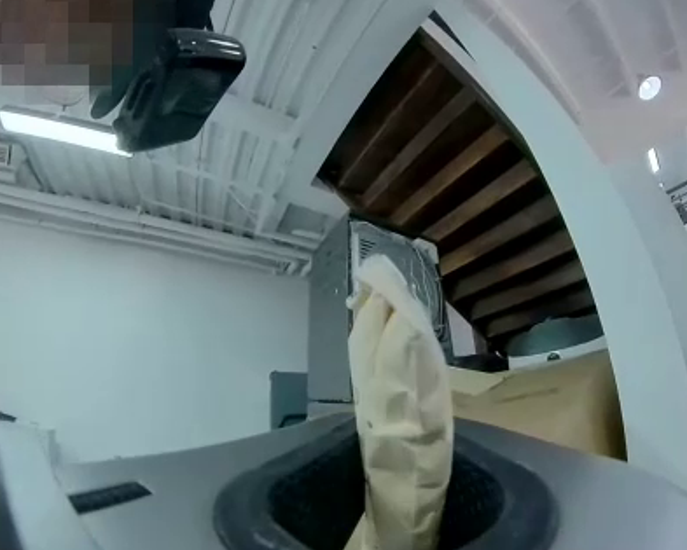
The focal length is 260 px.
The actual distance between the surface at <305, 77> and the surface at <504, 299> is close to 2.26 metres.
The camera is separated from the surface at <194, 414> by 2.11 metres.
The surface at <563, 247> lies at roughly 1.38 metres from the camera.
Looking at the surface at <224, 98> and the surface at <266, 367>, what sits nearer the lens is the surface at <224, 98>.
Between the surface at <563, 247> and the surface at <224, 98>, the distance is 2.46 metres.
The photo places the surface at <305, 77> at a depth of 1.46 metres.
